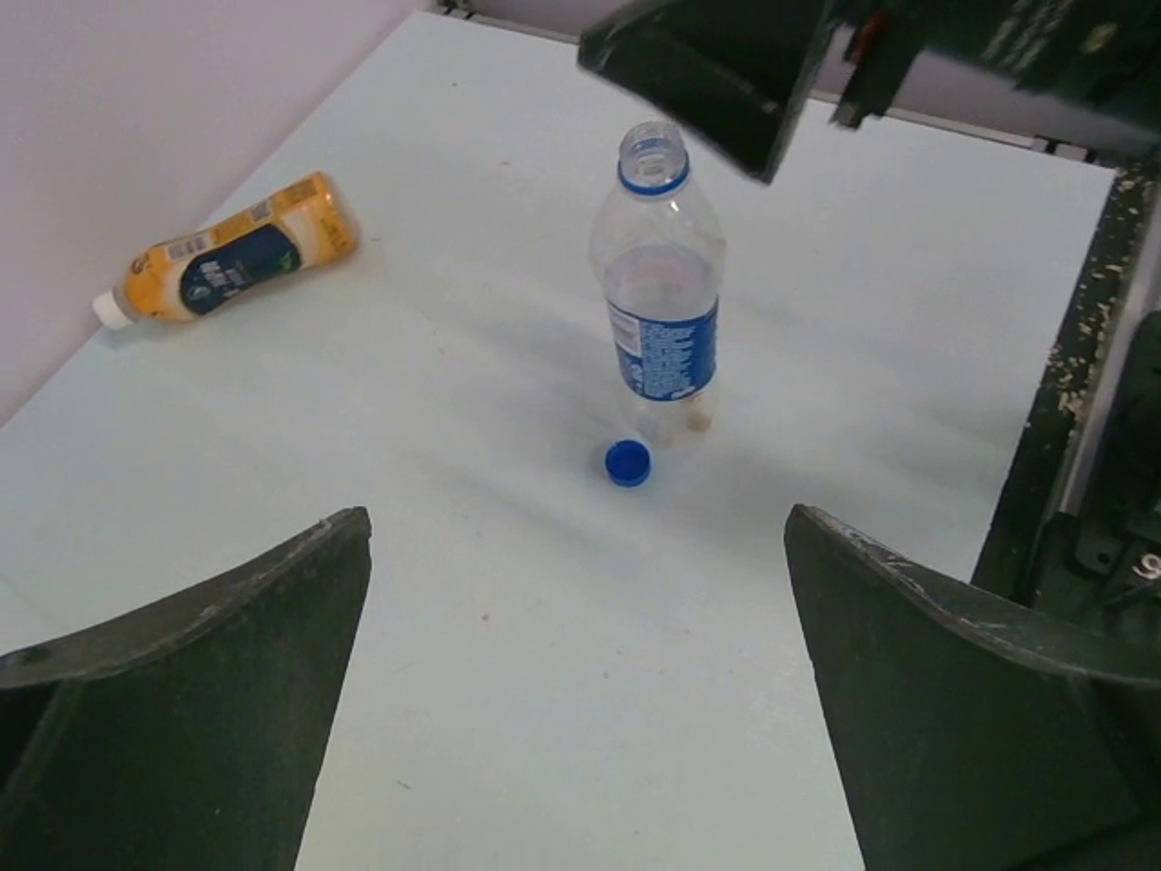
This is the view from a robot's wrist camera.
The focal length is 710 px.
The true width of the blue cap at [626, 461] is 3 cm.
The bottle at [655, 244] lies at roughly 32 cm from the camera.
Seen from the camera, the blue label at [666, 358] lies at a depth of 38 cm.
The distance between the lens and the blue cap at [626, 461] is 47 cm.
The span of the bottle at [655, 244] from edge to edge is 6 cm.
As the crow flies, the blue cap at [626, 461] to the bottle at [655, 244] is 18 cm.
